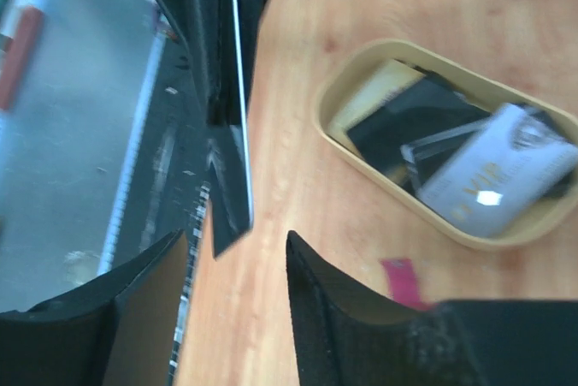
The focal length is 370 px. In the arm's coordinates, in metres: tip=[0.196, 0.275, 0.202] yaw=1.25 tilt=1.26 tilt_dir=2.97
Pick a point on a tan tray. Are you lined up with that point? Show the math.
Tan tray: at (486, 91)
Where the gripper would land, going straight down: (336, 285)
Offset right in the picture ≈ 0.129 m
Offset up in the picture ≈ 0.127 m
Picture right, in the arm's axes = (cos(yaw), sin(yaw)) = (cos(1.25), sin(1.25)) = (0.315, 0.949)
Picture up, in the arm's axes = (-sin(yaw), cos(yaw)) = (-0.949, 0.315)
Move = offset right × picture right + offset up × picture up = 0.129 × (0.315, 0.949) + 0.127 × (-0.949, 0.315) = (-0.080, 0.162) m
Goal = tip + move = (0.196, 0.275) + (-0.080, 0.162) = (0.116, 0.437) m
Distance to move = √((-0.080)² + 0.162²) = 0.181 m
Lined up (within 0.02 m)? 0.181 ≥ 0.02, so no
